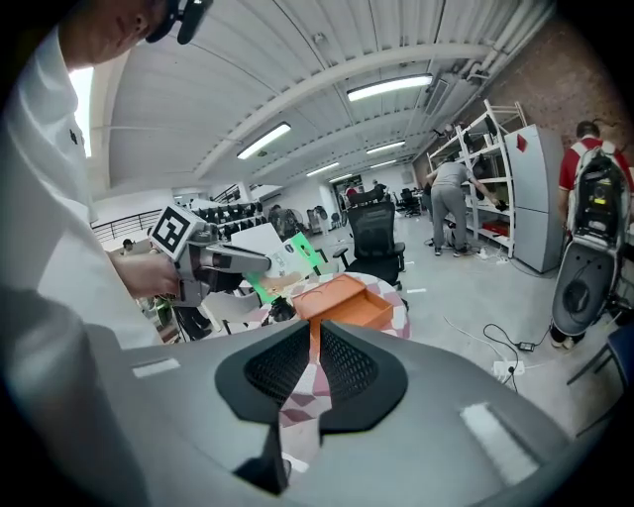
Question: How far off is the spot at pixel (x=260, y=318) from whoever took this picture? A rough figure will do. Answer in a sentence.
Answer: From the viewpoint of this photo, the spot at pixel (x=260, y=318) is 2 ft away.

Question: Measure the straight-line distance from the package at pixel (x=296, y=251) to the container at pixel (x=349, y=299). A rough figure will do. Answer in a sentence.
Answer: In the real scene, the package at pixel (x=296, y=251) and the container at pixel (x=349, y=299) are separated by 1 ft, point to point.

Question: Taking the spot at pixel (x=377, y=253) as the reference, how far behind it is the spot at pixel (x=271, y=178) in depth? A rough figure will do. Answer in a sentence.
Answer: Relative to the spot at pixel (x=377, y=253), the spot at pixel (x=271, y=178) is further back by 12 ft.

